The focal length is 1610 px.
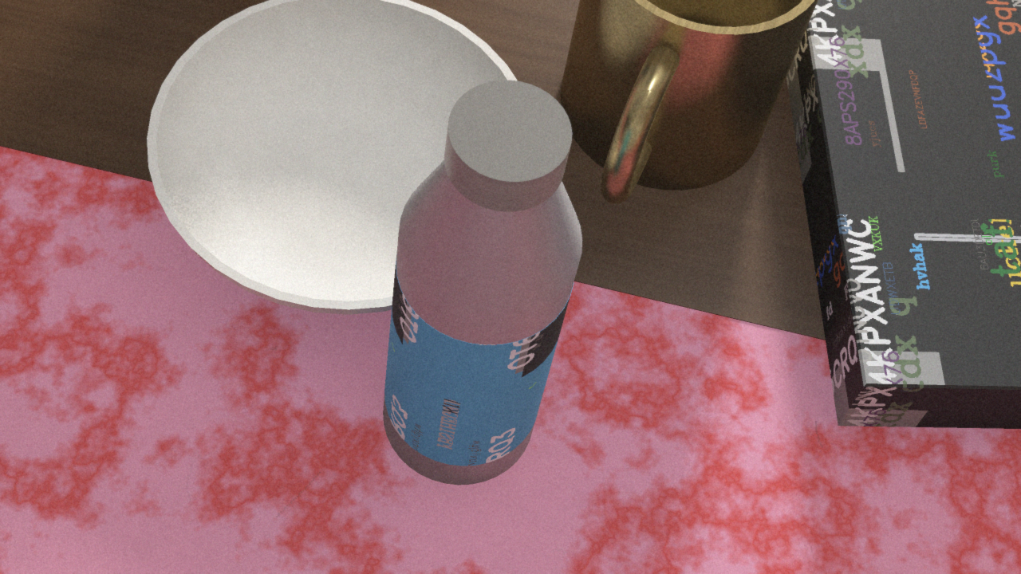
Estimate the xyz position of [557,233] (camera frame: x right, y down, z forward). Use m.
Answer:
(0.012, -0.013, 0.408)

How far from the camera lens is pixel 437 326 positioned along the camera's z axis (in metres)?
0.426

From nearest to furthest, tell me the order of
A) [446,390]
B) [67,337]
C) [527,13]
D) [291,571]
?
[446,390]
[291,571]
[67,337]
[527,13]

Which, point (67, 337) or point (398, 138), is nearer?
point (67, 337)

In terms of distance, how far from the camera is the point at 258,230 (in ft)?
1.779

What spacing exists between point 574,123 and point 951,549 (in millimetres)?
195

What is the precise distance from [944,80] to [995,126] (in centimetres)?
2.5

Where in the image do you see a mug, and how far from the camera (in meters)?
(694,77), 0.518 meters

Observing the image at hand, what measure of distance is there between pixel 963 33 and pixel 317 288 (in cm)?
25.3

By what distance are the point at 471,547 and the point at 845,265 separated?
15.4cm

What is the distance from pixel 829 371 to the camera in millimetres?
543

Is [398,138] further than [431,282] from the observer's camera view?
Yes

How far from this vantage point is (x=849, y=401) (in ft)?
1.710

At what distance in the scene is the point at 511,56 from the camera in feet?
1.957

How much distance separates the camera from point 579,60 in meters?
0.553

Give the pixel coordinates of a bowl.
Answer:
(309, 142)

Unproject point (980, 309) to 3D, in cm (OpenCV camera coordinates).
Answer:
(15.4, 0.7, 52.5)

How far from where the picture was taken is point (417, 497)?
0.505 metres

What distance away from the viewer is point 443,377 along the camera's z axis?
448 millimetres
